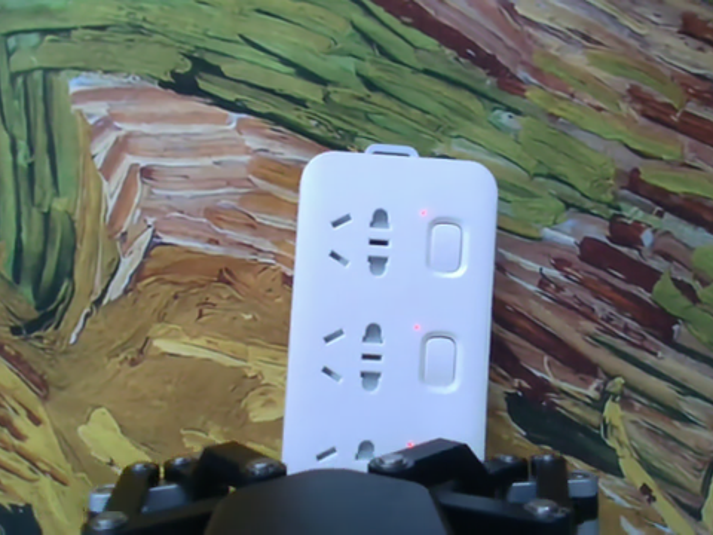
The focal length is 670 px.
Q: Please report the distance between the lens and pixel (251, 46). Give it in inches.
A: Its depth is about 10.7in.
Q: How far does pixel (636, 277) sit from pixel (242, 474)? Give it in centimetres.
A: Approximately 20.7cm.
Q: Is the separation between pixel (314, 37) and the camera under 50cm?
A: yes
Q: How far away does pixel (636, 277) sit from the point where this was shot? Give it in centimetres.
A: Estimated at 28.3cm.
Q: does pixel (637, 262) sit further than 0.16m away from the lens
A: yes
